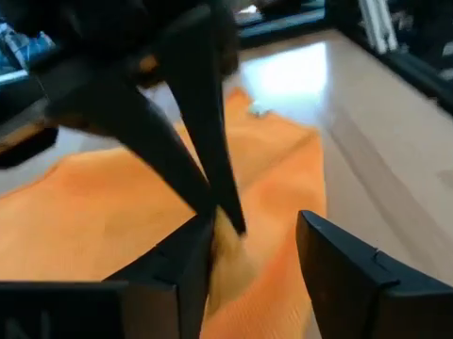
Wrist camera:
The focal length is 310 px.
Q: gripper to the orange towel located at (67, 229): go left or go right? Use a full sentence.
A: Relative to the end effector, the orange towel located at (67, 229) falls on the left.
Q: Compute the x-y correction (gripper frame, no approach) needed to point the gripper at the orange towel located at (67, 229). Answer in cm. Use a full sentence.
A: The sideways and vertical offset from the gripper's axis to the orange towel located at (67, 229) is 13.3 centimeters to the left and 6.5 centimeters down.
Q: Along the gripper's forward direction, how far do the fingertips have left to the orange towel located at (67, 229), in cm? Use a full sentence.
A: Projected onto the approach axis, the distance from the fingertips to the orange towel located at (67, 229) comes to 10.6 centimeters.
